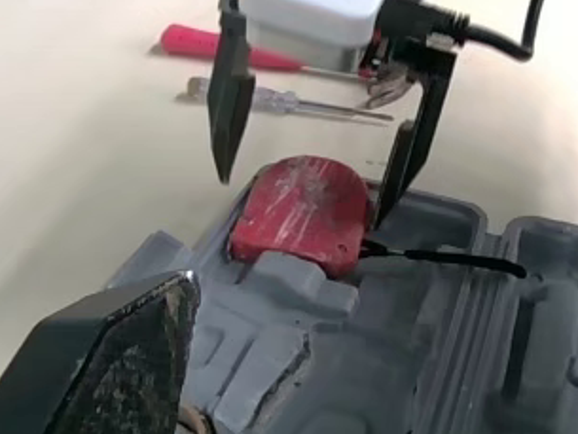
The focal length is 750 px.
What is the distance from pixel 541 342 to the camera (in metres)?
0.29

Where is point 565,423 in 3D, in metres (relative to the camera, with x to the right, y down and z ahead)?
(0.100, 0.075, 0.258)

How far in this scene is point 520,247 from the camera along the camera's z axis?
13.35 inches

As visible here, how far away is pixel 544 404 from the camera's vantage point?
26.5 cm

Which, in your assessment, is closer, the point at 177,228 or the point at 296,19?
the point at 296,19

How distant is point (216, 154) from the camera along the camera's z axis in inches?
13.62

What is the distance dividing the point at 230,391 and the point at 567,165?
237 millimetres

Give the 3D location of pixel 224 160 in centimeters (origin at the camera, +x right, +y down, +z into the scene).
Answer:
(-2.8, -2.6, 34.6)

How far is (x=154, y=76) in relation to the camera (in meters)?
0.48

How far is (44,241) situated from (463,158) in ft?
0.72

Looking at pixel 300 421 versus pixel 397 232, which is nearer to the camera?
pixel 300 421

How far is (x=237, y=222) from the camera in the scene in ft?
1.15

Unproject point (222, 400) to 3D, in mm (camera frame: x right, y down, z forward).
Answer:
(-23, 66, 272)

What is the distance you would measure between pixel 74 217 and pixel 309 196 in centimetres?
11.3

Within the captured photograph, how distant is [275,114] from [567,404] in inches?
9.85

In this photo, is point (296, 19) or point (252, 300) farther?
point (252, 300)

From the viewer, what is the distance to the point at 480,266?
32.0 cm

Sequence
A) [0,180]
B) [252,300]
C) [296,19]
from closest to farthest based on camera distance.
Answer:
1. [296,19]
2. [252,300]
3. [0,180]

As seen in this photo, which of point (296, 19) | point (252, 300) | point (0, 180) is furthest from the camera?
point (0, 180)

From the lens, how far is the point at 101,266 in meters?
0.34

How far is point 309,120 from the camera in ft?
1.46

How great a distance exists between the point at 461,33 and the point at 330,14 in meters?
0.08

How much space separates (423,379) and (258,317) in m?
0.07
